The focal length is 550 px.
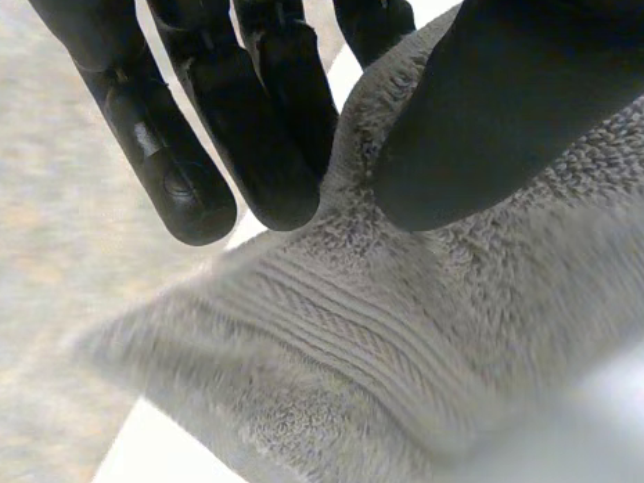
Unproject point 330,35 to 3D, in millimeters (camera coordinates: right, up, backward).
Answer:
(11, 252, -661)

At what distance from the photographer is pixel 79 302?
0.56 m

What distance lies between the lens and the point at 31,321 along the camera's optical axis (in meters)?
0.54

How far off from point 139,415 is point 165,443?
3.45 inches

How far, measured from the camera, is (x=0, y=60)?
1.655 ft

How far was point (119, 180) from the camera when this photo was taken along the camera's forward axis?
565mm

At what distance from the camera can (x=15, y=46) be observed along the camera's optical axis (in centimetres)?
50.8

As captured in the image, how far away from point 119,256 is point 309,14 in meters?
0.35

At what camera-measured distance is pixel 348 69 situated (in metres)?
0.63

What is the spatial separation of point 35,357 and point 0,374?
0.03 m

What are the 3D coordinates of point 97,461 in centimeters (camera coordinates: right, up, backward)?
(-23.6, -23.3, -58.4)

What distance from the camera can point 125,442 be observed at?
567mm

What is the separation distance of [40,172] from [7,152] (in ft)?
0.10

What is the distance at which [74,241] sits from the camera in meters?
0.55

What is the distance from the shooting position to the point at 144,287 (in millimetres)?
588

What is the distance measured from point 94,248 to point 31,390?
152mm

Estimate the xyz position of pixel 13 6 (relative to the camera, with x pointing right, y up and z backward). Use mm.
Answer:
(-282, 216, -504)
